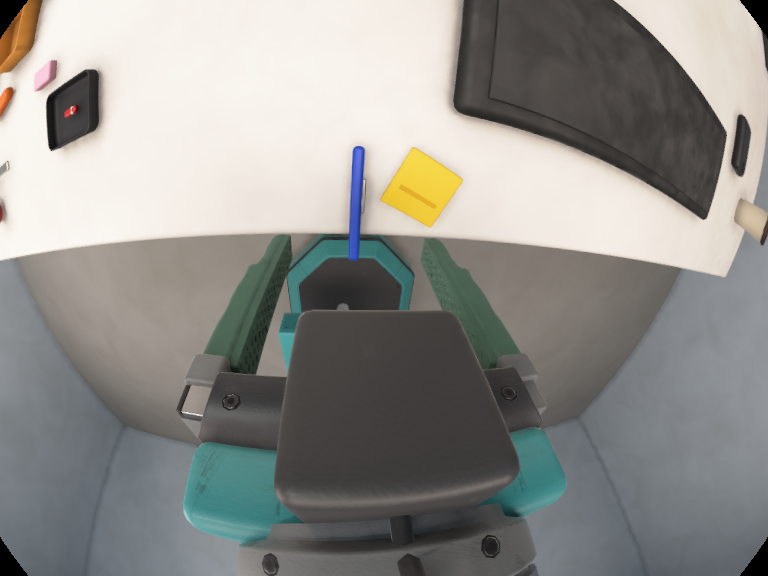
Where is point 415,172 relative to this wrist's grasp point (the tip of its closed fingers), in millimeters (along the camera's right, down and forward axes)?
(42, -72, 51)

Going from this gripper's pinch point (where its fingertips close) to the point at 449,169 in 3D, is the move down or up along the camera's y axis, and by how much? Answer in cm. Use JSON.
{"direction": "up", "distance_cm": 7.9}

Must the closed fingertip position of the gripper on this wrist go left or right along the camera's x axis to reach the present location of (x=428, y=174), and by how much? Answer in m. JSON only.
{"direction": "right", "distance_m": 0.054}

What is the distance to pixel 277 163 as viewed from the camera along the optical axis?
0.663 feet

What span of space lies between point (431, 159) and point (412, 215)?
53mm

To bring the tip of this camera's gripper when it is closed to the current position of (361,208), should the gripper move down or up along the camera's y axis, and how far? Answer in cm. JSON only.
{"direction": "up", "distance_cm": 4.3}

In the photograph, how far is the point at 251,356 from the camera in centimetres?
8.6

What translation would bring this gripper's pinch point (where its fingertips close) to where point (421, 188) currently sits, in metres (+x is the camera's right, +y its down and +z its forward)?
(0.048, -0.061, 0.059)

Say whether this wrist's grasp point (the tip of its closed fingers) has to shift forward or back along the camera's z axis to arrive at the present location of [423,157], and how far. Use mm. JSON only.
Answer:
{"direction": "forward", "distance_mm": 44}

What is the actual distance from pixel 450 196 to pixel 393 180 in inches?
2.11

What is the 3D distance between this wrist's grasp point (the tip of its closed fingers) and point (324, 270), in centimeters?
75.8

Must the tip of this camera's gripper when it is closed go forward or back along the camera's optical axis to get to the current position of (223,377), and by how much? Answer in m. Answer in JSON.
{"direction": "back", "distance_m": 0.108}

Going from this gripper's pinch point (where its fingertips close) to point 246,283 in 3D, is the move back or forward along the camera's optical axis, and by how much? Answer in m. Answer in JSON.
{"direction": "back", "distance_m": 0.057}

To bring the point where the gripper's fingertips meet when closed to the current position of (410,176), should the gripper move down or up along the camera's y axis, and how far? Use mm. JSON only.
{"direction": "up", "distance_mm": 69}

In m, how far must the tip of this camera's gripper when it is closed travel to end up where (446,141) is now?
0.128

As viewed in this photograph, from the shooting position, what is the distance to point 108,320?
3.527 ft

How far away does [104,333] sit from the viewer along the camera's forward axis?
3.686 feet

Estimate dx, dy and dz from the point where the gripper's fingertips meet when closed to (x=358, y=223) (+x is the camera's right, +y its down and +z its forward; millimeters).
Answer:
(-6, -31, 68)

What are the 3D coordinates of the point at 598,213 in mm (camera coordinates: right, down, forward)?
(262, -91, 257)

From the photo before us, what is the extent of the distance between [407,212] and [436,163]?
5.1 centimetres
